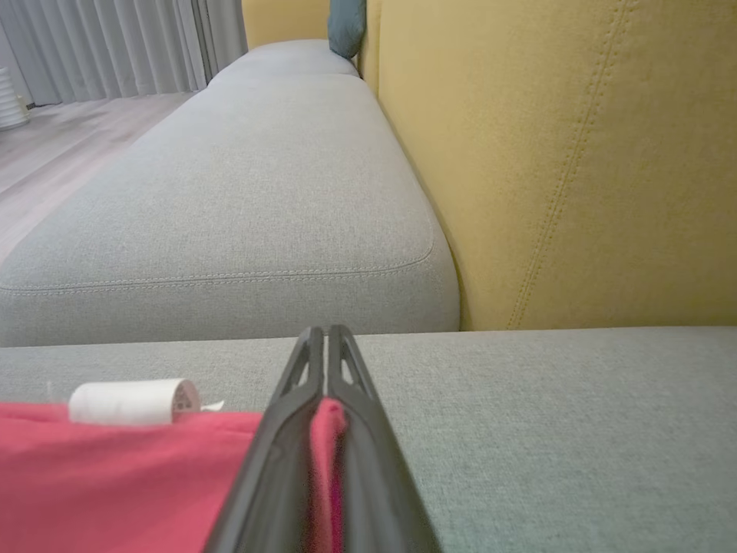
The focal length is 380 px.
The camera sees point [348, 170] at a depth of 0.549 m.
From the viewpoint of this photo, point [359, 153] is 0.615 m away.
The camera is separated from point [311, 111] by 0.816 m.
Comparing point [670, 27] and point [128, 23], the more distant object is point [128, 23].
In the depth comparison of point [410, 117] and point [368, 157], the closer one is point [368, 157].
